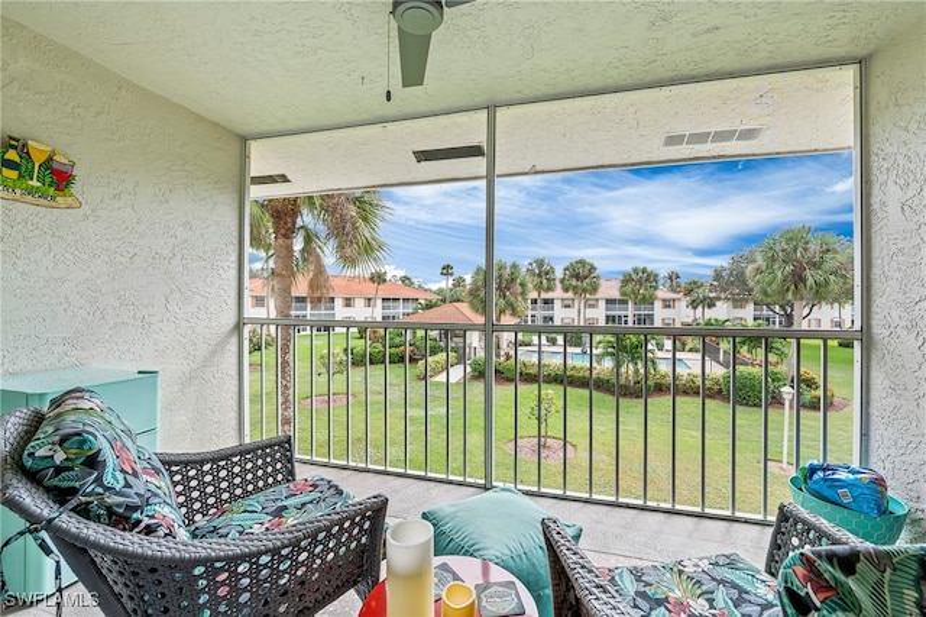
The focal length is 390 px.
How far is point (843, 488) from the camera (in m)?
1.74
